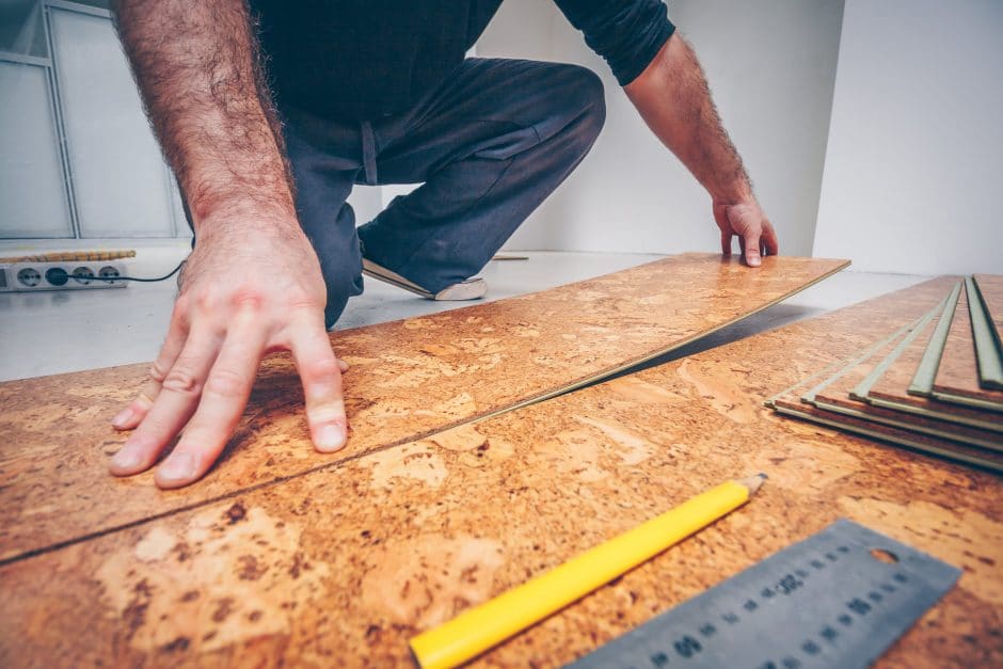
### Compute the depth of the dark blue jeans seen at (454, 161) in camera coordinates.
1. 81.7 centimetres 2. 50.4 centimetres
1. 81.7 centimetres

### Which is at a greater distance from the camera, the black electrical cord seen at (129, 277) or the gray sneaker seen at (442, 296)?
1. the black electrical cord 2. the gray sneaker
1. the black electrical cord

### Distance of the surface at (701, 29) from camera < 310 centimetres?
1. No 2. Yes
2. Yes

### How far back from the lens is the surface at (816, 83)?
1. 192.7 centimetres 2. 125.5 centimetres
2. 125.5 centimetres

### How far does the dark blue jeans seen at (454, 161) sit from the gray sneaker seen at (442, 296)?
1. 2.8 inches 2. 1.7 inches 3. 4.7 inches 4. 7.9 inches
4. 7.9 inches

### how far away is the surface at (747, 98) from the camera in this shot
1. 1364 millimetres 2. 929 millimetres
1. 1364 millimetres

